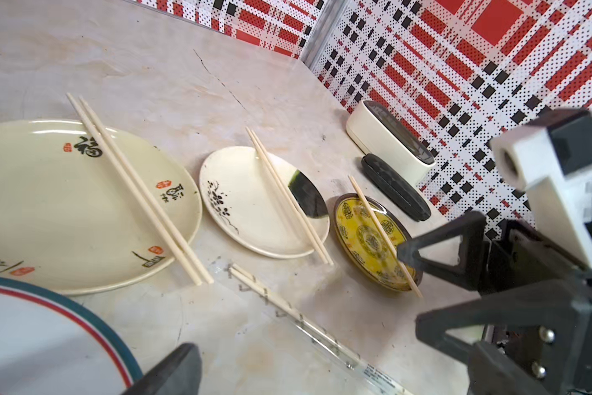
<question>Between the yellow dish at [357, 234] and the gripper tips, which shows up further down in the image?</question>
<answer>The gripper tips.</answer>
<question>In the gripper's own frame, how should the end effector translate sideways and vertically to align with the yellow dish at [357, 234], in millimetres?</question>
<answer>Right 34 mm; down 126 mm.</answer>
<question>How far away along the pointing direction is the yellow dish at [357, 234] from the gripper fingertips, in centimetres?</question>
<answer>Approx. 25.7 cm.</answer>
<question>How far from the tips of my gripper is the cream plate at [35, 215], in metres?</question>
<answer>Approx. 0.218 m.</answer>
